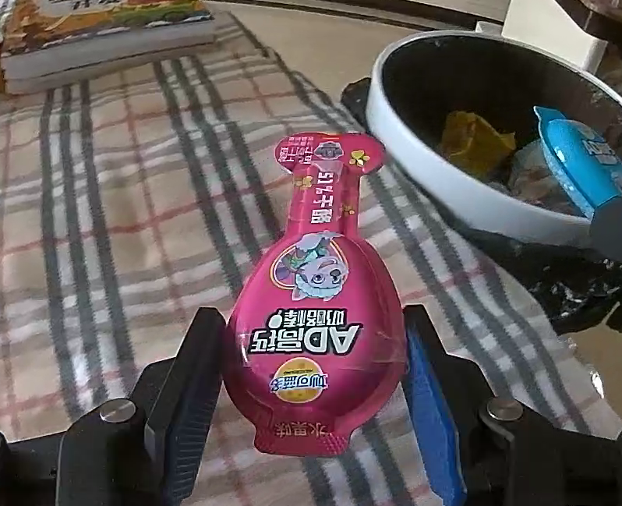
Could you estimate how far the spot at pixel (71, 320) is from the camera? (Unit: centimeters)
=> Approx. 17.6 centimeters
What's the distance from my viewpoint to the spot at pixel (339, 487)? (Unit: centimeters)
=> Approx. 14.9 centimeters
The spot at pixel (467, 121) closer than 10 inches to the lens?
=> Nope
